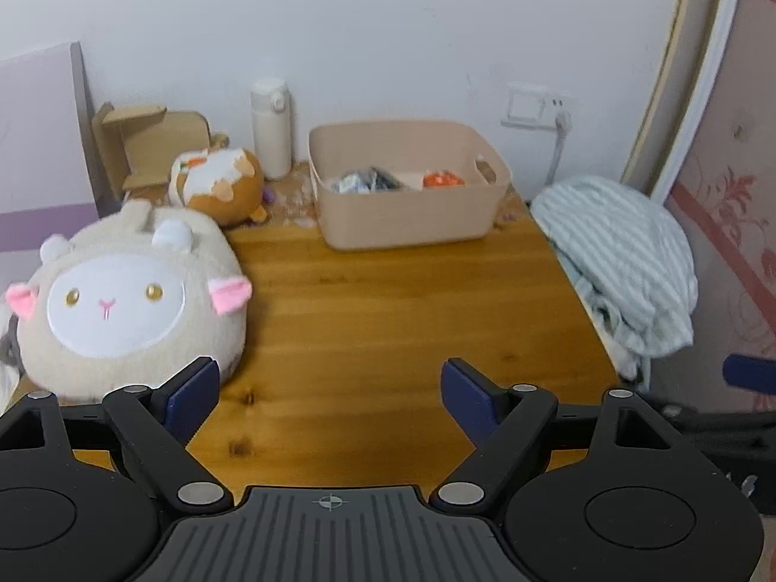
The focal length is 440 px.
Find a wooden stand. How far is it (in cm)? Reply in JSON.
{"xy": [143, 149], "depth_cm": 72.2}
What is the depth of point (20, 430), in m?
0.075
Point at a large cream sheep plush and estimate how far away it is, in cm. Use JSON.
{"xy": [126, 303], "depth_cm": 39.9}
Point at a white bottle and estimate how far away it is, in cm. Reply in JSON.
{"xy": [271, 134], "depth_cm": 73.0}
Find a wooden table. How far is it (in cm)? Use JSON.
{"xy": [391, 334], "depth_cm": 56.9}
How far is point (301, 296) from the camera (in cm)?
60.0
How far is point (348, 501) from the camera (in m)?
0.061
